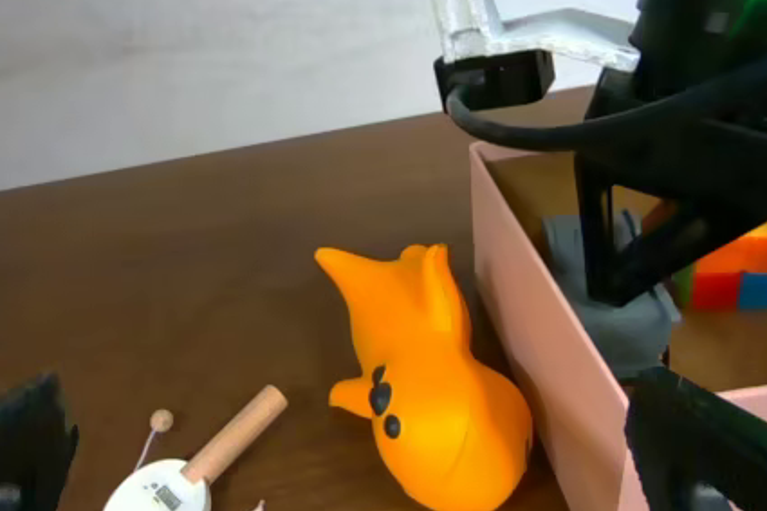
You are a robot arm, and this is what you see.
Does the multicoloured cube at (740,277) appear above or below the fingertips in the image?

above

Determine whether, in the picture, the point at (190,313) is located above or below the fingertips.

above

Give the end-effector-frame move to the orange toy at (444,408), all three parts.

3.5 cm right, 10.0 cm down, 9.4 cm forward

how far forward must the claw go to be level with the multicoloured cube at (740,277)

19.6 cm

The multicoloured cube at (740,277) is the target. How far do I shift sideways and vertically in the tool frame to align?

21.2 cm right, 10.8 cm down

